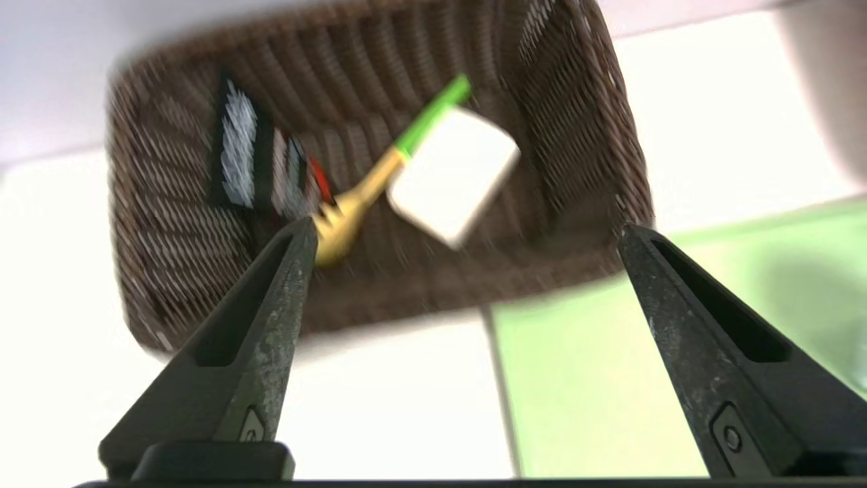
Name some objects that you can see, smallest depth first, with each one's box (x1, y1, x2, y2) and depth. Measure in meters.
yellow and green spoon: [312, 75, 471, 266], 0.295 m
light green mat: [493, 202, 867, 477], 0.296 m
red object: [308, 156, 335, 205], 0.299 m
brown wicker basket: [109, 0, 652, 350], 0.307 m

